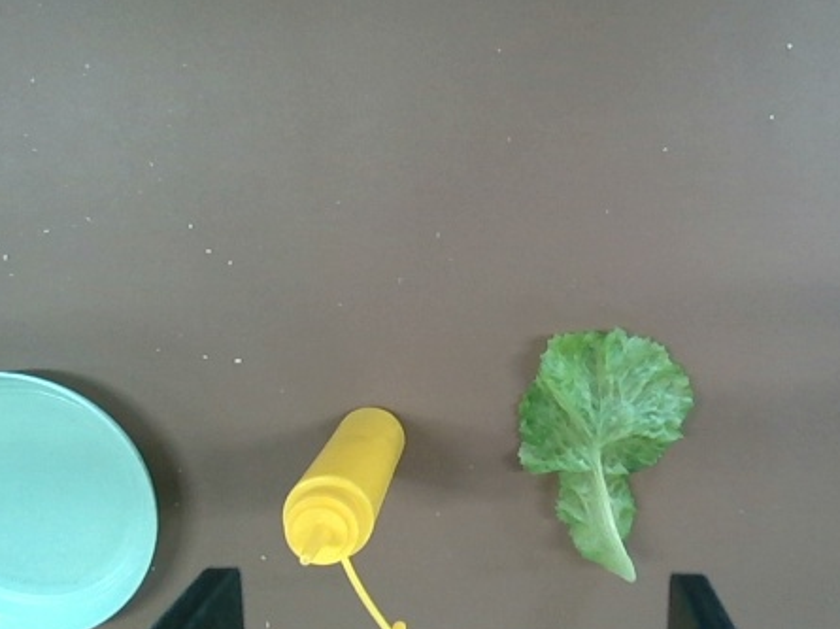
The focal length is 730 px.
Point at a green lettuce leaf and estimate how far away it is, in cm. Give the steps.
Pixel: (608, 401)
Edges: (566, 524), (629, 334)
Size in pixels = √((629 - 566)² + (524 - 334)²) = 200 px
Actual size ≈ 14.0 cm
Depth = focal length × actual size / size in pixels = 730 × 14.0 / 200 = 51.1 cm
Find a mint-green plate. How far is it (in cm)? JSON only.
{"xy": [29, 510], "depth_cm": 51.9}
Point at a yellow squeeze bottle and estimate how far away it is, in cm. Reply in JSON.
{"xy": [331, 509], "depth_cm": 36.6}
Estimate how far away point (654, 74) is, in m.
0.47
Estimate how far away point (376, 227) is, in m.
0.49
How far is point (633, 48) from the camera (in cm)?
47.0
